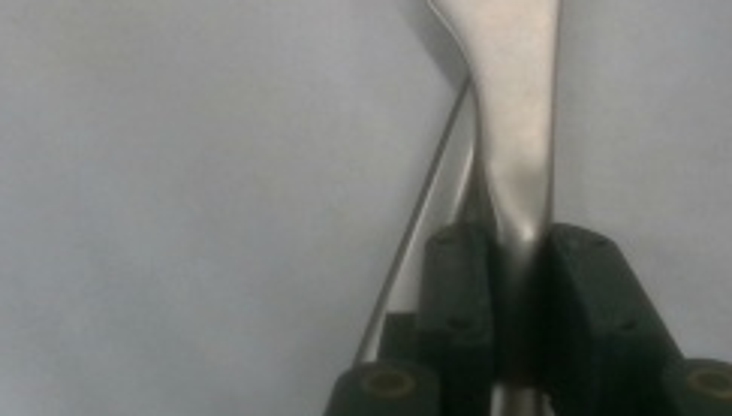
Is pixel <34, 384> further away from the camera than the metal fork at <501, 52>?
yes
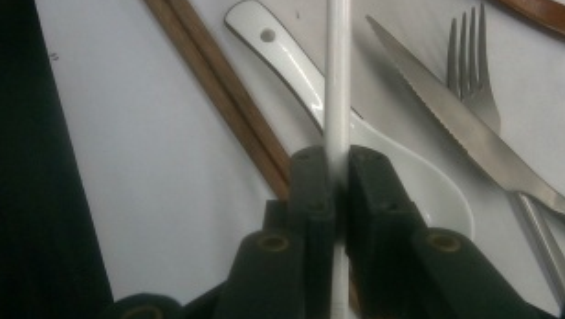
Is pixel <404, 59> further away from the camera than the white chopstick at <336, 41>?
yes
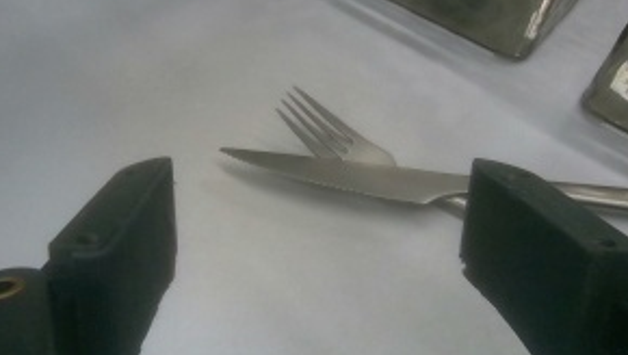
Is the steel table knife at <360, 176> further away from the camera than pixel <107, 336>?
yes
